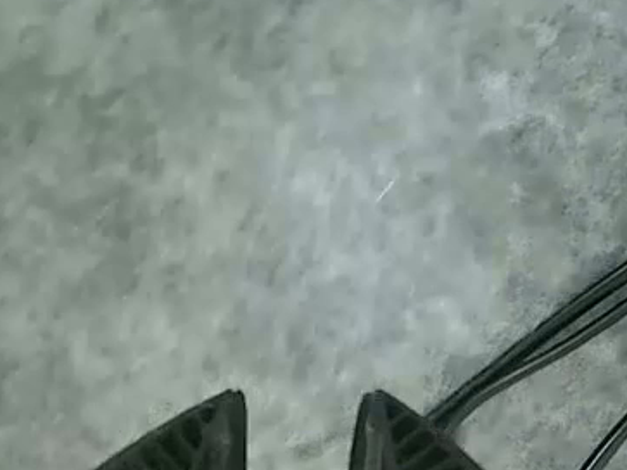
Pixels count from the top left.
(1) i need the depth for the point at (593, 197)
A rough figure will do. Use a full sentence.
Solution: The camera is separated from the point at (593, 197) by 0.19 metres.
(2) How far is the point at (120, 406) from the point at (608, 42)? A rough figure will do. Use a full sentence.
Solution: Measured in 3D, the distance from the point at (120, 406) to the point at (608, 42) is 0.14 metres.
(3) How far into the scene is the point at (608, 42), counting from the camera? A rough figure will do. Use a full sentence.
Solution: Along the camera's viewing axis, the point at (608, 42) is 0.18 metres out.
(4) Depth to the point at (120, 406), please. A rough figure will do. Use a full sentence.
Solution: Seen from the camera, the point at (120, 406) lies at a depth of 0.19 metres.
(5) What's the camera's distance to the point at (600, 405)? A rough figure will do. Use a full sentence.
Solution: Along the camera's viewing axis, the point at (600, 405) is 0.20 metres out.
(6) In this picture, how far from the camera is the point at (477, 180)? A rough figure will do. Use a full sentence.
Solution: Along the camera's viewing axis, the point at (477, 180) is 0.18 metres out.
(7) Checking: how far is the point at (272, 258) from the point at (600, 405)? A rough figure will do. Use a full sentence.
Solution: The distance separating the point at (272, 258) and the point at (600, 405) is roughly 0.09 metres.
